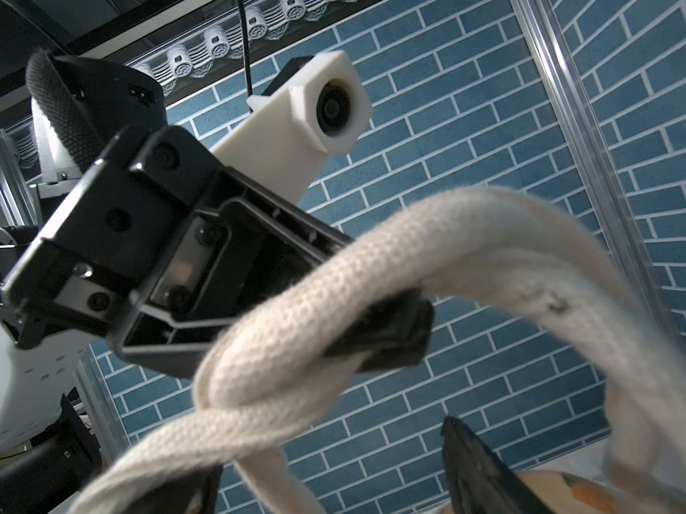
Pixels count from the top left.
Of pixel column 366, row 414 and pixel column 117, row 288, which lies nearer to the camera?
pixel column 117, row 288
Of pixel column 191, row 50 and pixel column 124, row 86, which lies nearer to the camera?
pixel column 124, row 86
Of pixel column 589, row 34 and pixel column 25, row 486, which lies nearer to the camera?
pixel column 25, row 486
Could you work out the distance between pixel column 191, row 50 and pixel column 25, row 486? I need it in centimeters.
65 centimeters
How far from the camera would you say pixel column 417, row 118 is? I need it in centimeters.
57 centimeters
Please give distance of pixel column 366, row 414 from pixel column 417, row 118. I need it in centimeters.
53 centimeters
